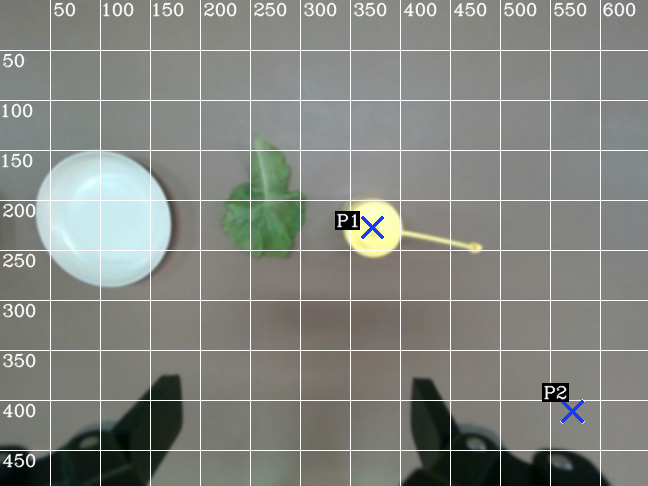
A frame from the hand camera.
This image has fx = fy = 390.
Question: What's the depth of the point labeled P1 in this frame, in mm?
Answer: 409

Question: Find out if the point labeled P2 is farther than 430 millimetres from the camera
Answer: Yes.

